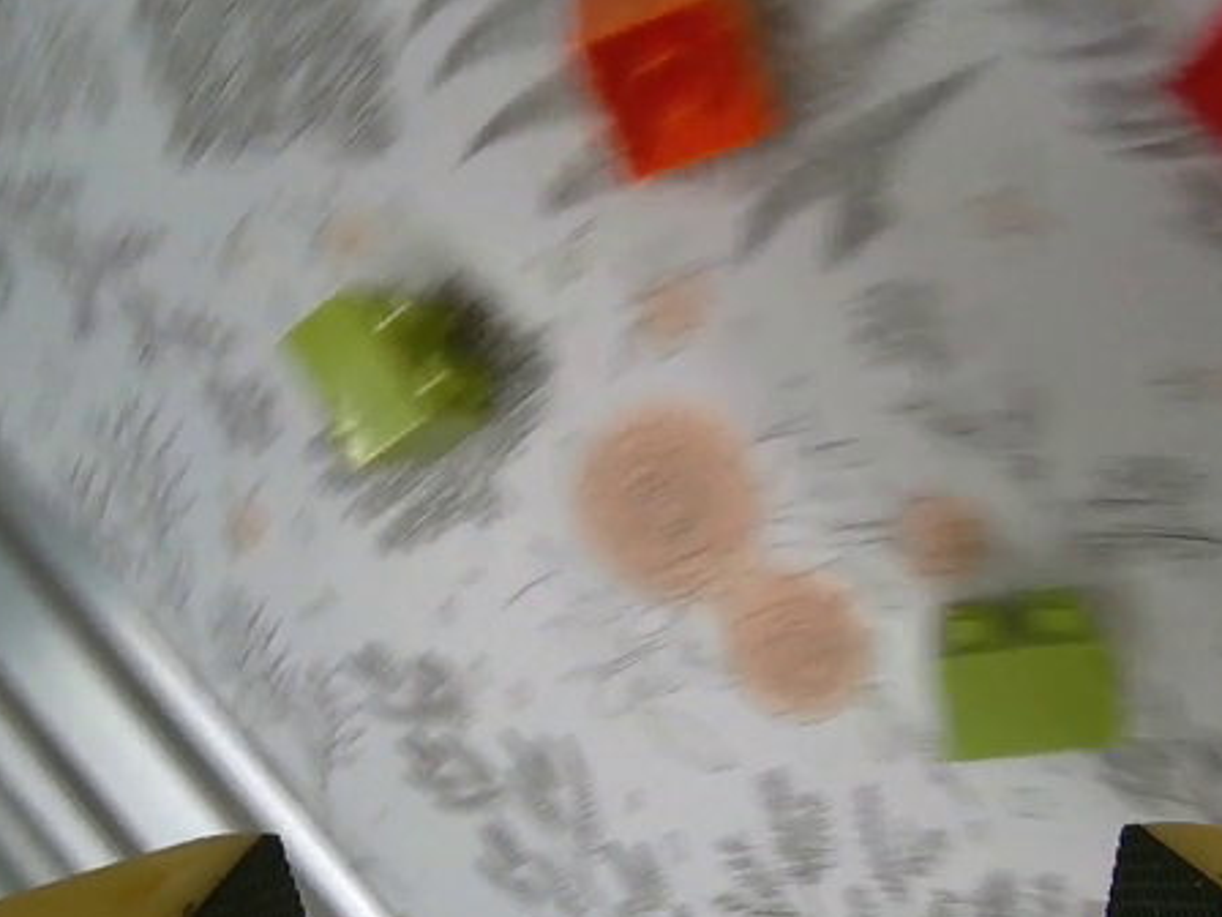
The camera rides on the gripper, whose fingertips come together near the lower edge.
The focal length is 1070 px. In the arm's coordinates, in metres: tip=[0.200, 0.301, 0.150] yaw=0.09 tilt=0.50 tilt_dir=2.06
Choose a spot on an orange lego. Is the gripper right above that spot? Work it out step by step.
Orange lego: pixel (669, 50)
Spot straight below the gripper: (828, 652)
Offset right in the image ~ -0.026 m
Offset up in the image ~ 0.118 m
Image right, in the arm's axes = (cos(yaw), sin(yaw)) = (cos(0.09), sin(0.09)) = (0.996, 0.090)
Image up, in the arm's axes = (-sin(yaw), cos(yaw)) = (-0.090, 0.996)
Move = offset right * image right + offset up * image up = -0.026 * (0.996, 0.090) + 0.118 * (-0.090, 0.996) = (-0.037, 0.115) m
New position = tip + move = (0.200, 0.301) + (-0.037, 0.115) = (0.163, 0.416) m
Length of the move = sqrt((-0.037)**2 + 0.115**2) = 0.121 m
Lined up (within 0.02 m)? 0.121 >= 0.02, so no
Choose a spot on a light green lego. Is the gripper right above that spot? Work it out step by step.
Light green lego: pixel (1026, 664)
Spot straight below the gripper: (828, 652)
Offset right in the image ~ 0.037 m
Offset up in the image ~ 0.003 m
Image right, in the arm's axes = (cos(yaw), sin(yaw)) = (cos(0.09), sin(0.09)) = (0.996, 0.090)
Image up, in the arm's axes = (-sin(yaw), cos(yaw)) = (-0.090, 0.996)
Move = offset right * image right + offset up * image up = 0.037 * (0.996, 0.090) + 0.003 * (-0.090, 0.996) = (0.037, 0.006) m
New position = tip + move = (0.200, 0.301) + (0.037, 0.006) = (0.237, 0.307) m
Length of the move = sqrt(0.037**2 + 0.006**2) = 0.037 m
Lined up (within 0.02 m)? 0.037 >= 0.02, so no
